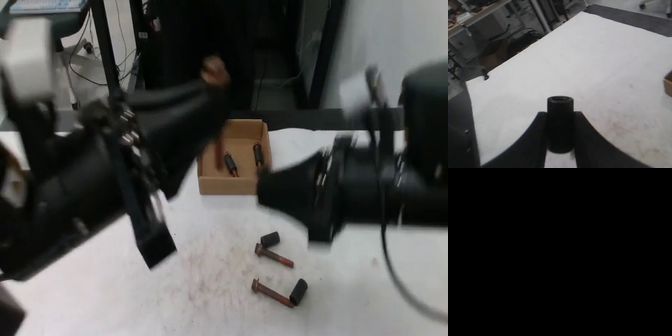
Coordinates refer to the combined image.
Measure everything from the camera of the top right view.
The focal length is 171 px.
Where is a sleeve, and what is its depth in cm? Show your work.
Position in the image: (560, 105)
Endpoints: (560, 96), (560, 153)
Span in pixels = 153 - 96 = 57 px
Actual span ≈ 3.5 cm
Distance from the camera = focal length · actual span / span in pixels = 171 · 3.5 / 57 = 10.5 cm
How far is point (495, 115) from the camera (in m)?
0.523
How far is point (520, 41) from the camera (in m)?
2.026
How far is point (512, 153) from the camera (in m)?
0.069
